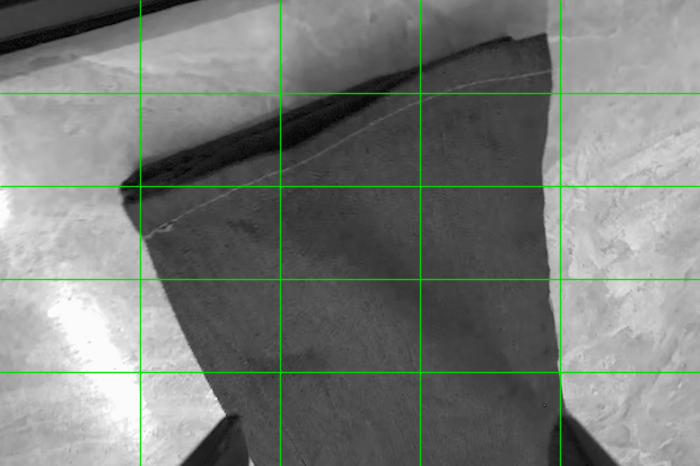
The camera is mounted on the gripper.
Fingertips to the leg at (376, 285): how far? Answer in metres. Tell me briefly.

Distance from the fingertips to the leg at (376, 285): 0.105 m.

